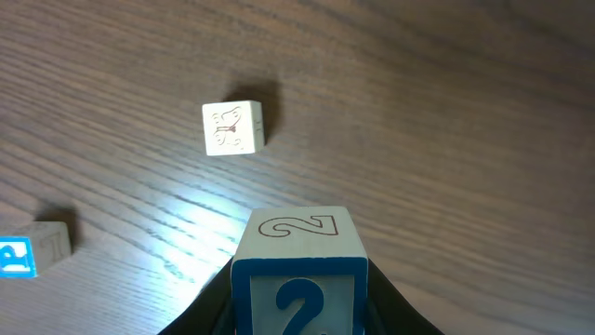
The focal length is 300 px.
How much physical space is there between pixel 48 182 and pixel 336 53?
233 mm

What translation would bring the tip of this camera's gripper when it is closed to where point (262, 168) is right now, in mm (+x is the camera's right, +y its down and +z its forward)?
(-22, -33, 116)

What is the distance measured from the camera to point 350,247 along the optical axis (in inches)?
2.78

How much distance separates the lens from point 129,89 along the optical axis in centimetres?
21.0

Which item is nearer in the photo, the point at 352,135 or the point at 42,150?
the point at 352,135

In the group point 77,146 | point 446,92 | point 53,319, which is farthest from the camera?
point 53,319

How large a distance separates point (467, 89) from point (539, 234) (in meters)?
0.109

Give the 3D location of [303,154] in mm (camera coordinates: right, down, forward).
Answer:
(6, -8, 206)

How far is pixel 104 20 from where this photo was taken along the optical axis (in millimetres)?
204

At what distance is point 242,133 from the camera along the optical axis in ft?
0.581

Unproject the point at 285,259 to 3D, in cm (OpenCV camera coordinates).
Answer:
(-0.2, 2.1, 6.8)

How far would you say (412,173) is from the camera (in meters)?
0.201

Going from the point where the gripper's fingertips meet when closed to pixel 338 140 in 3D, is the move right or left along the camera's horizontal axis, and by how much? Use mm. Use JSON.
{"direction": "right", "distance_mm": 30}

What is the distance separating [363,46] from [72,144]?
8.59 inches

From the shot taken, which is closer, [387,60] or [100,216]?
[387,60]

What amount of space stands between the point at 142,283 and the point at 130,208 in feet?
0.200

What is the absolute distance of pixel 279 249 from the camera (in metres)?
0.071

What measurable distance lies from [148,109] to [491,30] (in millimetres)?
229

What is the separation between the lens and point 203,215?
22.1 centimetres

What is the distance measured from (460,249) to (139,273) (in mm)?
238

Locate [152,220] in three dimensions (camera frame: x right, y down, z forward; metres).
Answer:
(-0.107, 0.040, 0.225)

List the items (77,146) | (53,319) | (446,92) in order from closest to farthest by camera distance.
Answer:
(446,92)
(77,146)
(53,319)

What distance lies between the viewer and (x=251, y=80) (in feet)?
0.660

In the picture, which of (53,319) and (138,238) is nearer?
(138,238)

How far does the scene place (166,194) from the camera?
22.0 centimetres

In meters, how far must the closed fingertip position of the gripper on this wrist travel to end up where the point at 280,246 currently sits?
0.027

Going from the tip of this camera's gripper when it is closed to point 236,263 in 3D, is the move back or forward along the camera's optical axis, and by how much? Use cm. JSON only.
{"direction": "back", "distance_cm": 2.7}
